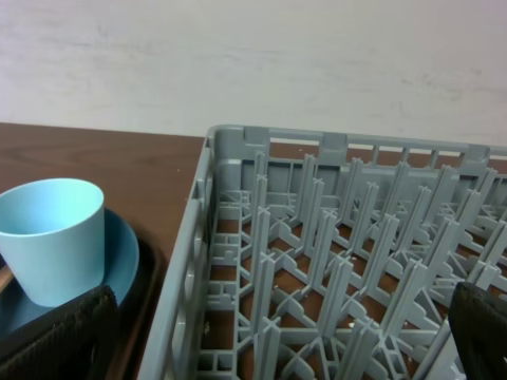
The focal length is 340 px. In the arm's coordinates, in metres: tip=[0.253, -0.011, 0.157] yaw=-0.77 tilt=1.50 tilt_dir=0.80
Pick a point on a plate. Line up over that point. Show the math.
Plate: pixel (12, 310)
Going straight down, the gripper lands: below the picture
Gap right in the picture: about -0.194 m
Gap up in the picture: about 0.117 m
Picture right, in the arm's axes = (cos(yaw), sin(yaw)) = (cos(-0.77), sin(-0.77)) = (0.718, -0.696)
Picture up, in the arm's axes = (-sin(yaw), cos(yaw)) = (0.696, 0.718)
Move = gap right * picture right + gap up * picture up = -0.194 * (0.718, -0.696) + 0.117 * (0.696, 0.718) = (-0.058, 0.219) m
New position = tip + move = (0.253, -0.011) + (-0.058, 0.219) = (0.195, 0.208) m
Distance to move = sqrt((-0.058)^2 + 0.219^2) = 0.227 m
Lined up before moving (within 0.02 m)? 0.227 >= 0.02, so no
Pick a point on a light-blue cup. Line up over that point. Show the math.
Light-blue cup: pixel (42, 221)
Going straight down, the gripper lands: below the picture
Gap right in the picture: about -0.185 m
Gap up in the picture: about 0.162 m
Picture right, in the arm's axes = (cos(yaw), sin(yaw)) = (cos(-0.77), sin(-0.77)) = (0.718, -0.696)
Picture up, in the arm's axes = (-sin(yaw), cos(yaw)) = (0.696, 0.718)
Move = gap right * picture right + gap up * picture up = -0.185 * (0.718, -0.696) + 0.162 * (0.696, 0.718) = (-0.020, 0.245) m
New position = tip + move = (0.253, -0.011) + (-0.020, 0.245) = (0.233, 0.234) m
Distance to move = sqrt((-0.020)^2 + 0.245^2) = 0.246 m
Lined up before moving (within 0.02 m)? 0.246 >= 0.02, so no
